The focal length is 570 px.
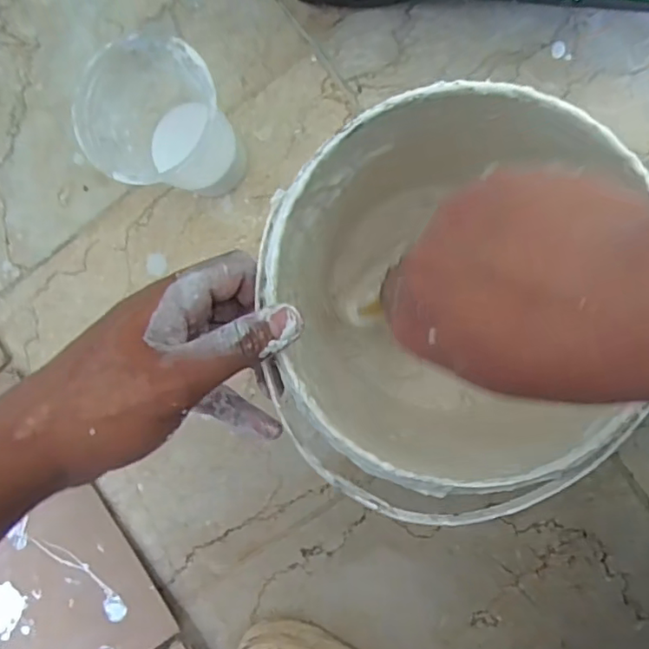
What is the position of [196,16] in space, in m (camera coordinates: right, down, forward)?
(-0.101, -0.244, 0.450)

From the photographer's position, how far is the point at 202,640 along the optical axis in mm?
471

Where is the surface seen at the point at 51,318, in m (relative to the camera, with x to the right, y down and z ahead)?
(-0.231, -0.005, 0.483)

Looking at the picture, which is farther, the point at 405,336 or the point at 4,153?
the point at 4,153

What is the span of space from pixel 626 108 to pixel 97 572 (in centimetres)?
54.4

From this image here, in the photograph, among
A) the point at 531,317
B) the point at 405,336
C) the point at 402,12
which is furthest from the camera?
the point at 402,12

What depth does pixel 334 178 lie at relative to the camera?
294 mm

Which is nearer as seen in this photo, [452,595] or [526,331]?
[526,331]

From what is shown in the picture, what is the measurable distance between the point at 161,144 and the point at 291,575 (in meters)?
0.347

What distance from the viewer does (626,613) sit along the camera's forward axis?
16.60 inches

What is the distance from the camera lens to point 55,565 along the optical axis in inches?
18.90

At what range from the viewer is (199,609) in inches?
18.52

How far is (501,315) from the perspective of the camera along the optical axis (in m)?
0.189

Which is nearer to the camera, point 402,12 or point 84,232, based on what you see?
point 402,12

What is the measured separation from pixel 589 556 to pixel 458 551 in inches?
3.74

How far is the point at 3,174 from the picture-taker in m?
0.482

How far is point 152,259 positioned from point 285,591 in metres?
0.289

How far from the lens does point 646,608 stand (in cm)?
41.8

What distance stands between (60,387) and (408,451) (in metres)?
0.167

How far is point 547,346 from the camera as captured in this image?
18.0 centimetres

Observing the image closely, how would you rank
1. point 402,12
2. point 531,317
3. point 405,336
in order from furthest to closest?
point 402,12 → point 405,336 → point 531,317

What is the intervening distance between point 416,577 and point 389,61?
1.305 ft

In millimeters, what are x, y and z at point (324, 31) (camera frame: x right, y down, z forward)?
(0, -225, 438)
